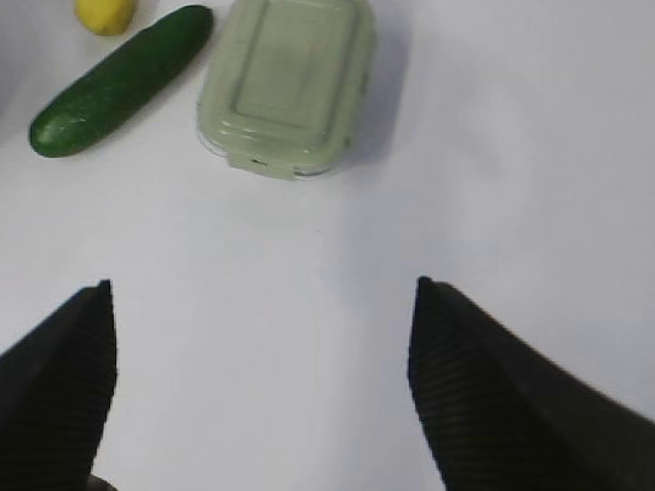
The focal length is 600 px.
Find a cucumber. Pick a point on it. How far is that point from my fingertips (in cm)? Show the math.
Where the fingertips would meet: pixel (260, 324), depth ≈ 12.1 cm
Cucumber: pixel (123, 82), depth ≈ 43.6 cm
Ahead = object depth - fingertip depth = 43.6 - 12.1 = 31.5 cm
Right of the fingertips ≈ -10.3 cm
Down from the fingertips ≈ -10.9 cm
Straight-line distance = √(ahead² + right² + down²) = √(31.5² + (-10.3)² + (-10.9)²) = 34.9 cm
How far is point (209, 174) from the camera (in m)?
0.447
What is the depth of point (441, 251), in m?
0.416
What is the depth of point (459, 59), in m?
0.468
